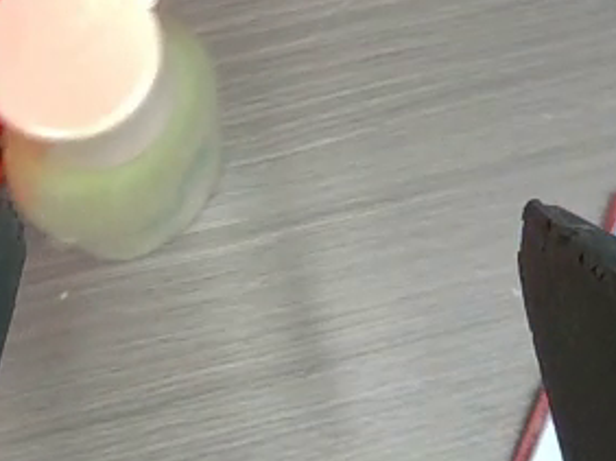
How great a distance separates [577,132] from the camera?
41.2cm

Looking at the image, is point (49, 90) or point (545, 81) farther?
point (545, 81)

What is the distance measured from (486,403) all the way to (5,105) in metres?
0.261

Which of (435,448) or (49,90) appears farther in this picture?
(435,448)

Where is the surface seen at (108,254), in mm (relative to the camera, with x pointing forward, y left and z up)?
(361, 84, -9)

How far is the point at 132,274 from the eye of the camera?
0.389 meters

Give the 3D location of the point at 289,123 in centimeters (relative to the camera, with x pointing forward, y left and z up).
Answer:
(40.2, 0.9, 5.1)

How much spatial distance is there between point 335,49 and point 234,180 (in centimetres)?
8.0

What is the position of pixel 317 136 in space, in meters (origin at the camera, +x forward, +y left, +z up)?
(0.403, -0.005, 0.045)

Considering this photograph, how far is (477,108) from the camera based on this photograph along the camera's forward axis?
41.0cm

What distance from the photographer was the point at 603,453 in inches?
4.63

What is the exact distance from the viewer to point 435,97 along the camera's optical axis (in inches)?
16.11

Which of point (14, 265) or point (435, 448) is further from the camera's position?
point (435, 448)

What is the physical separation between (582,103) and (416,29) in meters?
0.088

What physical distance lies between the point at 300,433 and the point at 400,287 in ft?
0.255

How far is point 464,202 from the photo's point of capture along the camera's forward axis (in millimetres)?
404

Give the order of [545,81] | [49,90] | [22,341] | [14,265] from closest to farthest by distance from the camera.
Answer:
[14,265] → [49,90] → [22,341] → [545,81]

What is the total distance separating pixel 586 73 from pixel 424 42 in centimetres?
8.1

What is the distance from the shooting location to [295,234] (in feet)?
1.301

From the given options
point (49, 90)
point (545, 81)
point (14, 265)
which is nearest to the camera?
point (14, 265)

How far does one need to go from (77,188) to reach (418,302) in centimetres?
18.9

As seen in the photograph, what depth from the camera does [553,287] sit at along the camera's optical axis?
5.33 inches

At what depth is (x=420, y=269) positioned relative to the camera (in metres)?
0.399
